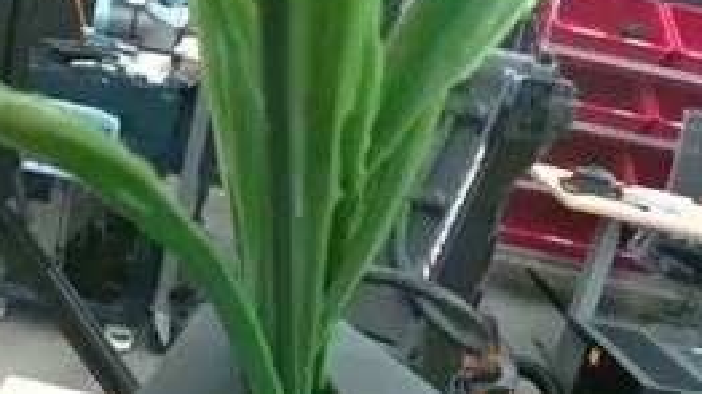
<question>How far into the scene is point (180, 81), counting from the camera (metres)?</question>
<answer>about 2.51 m</answer>
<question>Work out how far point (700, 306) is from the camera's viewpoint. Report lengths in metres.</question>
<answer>about 3.61 m</answer>
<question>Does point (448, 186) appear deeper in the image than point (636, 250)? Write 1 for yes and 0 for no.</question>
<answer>0</answer>
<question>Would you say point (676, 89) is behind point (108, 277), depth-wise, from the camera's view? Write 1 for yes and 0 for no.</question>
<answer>1</answer>
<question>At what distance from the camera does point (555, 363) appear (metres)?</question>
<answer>about 2.59 m</answer>
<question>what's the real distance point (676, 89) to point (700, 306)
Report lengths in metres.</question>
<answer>about 0.97 m</answer>
